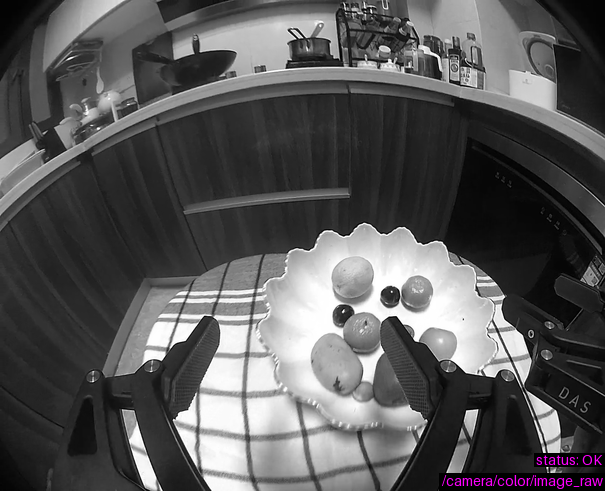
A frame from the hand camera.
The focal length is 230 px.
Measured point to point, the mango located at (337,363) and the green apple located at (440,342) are 11.7 centimetres apart.
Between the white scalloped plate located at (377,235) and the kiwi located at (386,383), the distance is 22.3 centimetres.
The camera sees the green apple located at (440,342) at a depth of 20.9 centimetres.
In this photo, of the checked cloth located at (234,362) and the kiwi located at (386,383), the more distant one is the checked cloth.
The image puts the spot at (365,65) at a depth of 64.3 centimetres.
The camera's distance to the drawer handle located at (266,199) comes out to 74.6 centimetres.
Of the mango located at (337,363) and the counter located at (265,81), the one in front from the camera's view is the mango.
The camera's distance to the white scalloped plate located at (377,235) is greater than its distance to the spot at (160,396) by 28.8 centimetres.
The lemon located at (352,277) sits 29.0 centimetres from the camera.
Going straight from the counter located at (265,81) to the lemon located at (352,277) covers 55.2 centimetres.
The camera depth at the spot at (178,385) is 6.4 centimetres.
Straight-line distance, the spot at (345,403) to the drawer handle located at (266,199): 66.0 centimetres.
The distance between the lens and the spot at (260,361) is 26.9 centimetres.
